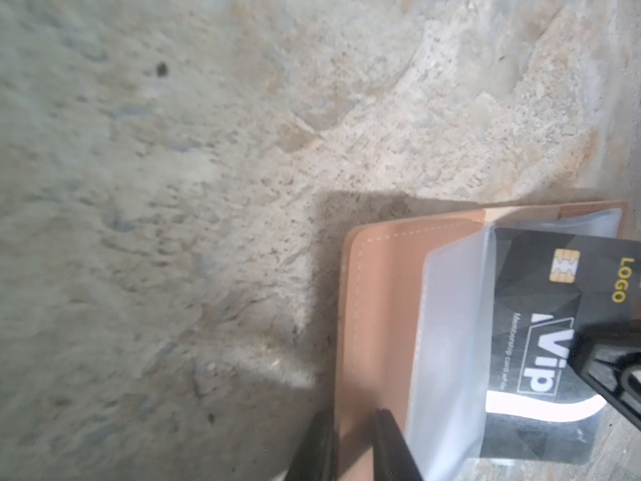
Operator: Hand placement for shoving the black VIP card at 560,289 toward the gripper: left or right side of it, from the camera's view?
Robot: Right
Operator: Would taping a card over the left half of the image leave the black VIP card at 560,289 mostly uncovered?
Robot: Yes
